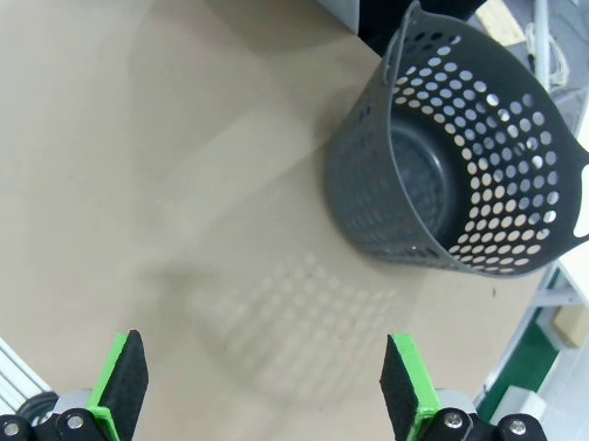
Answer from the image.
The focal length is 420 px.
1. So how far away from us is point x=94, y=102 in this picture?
~43.7cm
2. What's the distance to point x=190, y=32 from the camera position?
~48.3cm
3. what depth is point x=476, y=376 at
~52.0cm
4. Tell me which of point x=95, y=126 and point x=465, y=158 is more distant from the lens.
point x=465, y=158
